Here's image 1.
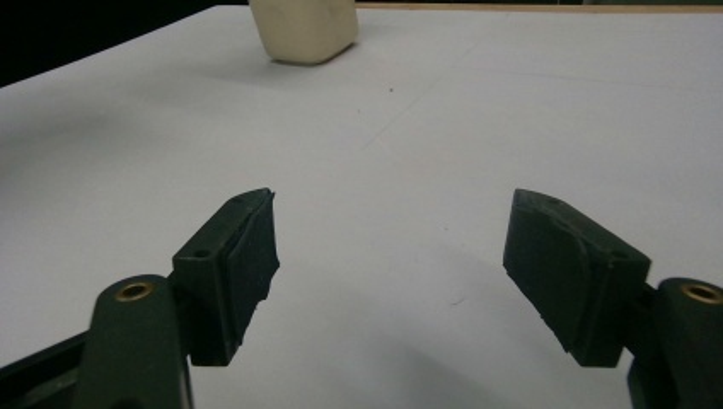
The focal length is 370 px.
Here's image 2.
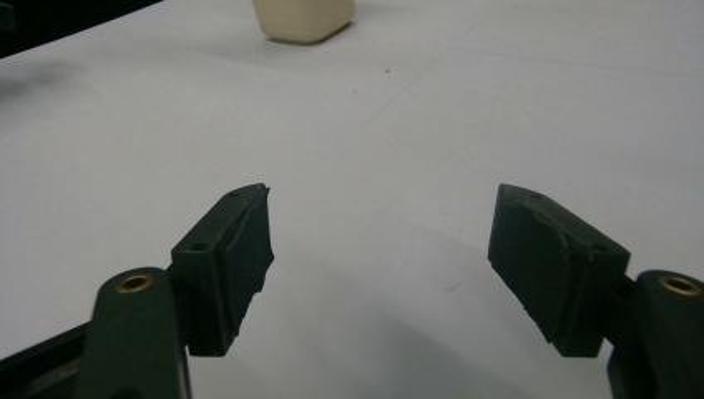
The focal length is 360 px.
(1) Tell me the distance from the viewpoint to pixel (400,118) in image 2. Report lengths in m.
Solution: 0.228
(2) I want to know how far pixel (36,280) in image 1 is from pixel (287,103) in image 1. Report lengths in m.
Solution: 0.197
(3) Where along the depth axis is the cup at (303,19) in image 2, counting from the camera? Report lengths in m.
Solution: 0.321
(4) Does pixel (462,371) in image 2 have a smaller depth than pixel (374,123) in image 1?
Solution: yes
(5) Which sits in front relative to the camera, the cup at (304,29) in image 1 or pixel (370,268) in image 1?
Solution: pixel (370,268) in image 1
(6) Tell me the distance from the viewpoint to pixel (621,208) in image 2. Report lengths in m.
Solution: 0.154
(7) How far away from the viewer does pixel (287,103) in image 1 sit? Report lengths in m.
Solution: 0.301
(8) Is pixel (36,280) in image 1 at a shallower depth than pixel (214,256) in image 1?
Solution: no
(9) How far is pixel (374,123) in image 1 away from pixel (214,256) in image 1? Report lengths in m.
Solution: 0.201
